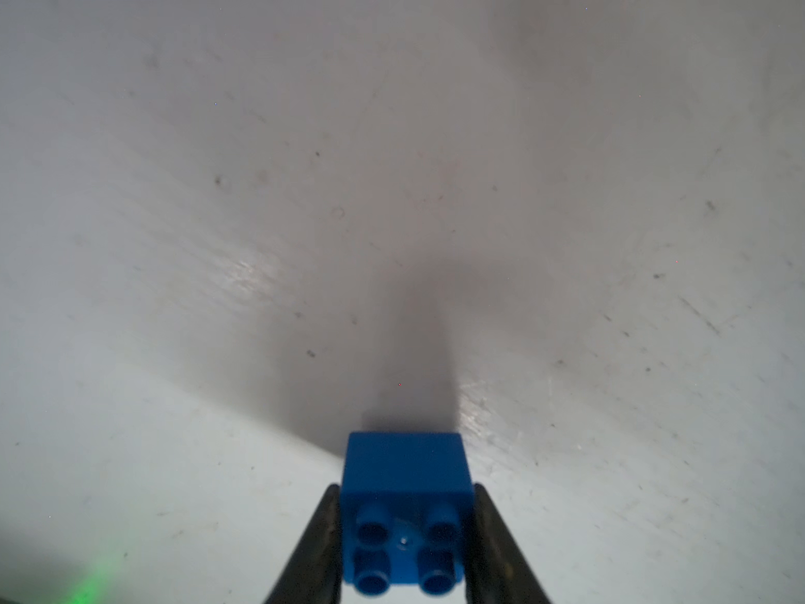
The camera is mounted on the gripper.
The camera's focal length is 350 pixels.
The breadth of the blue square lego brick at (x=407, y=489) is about 3.0 centimetres.
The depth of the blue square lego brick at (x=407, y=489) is 8.0 centimetres.
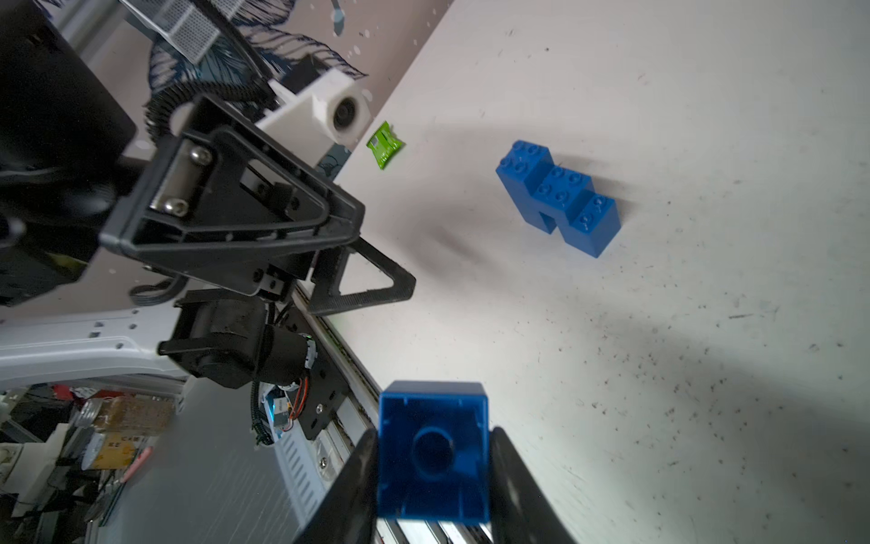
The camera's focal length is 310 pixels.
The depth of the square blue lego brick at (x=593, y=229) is 23.1 centimetres.
